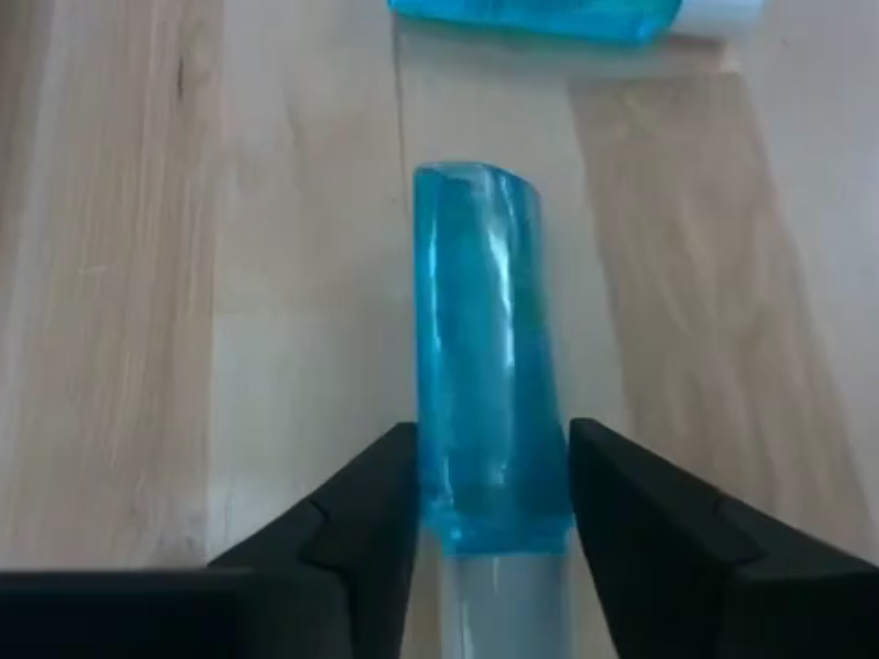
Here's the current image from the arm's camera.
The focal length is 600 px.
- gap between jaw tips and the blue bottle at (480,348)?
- The gap is 2.1 cm.
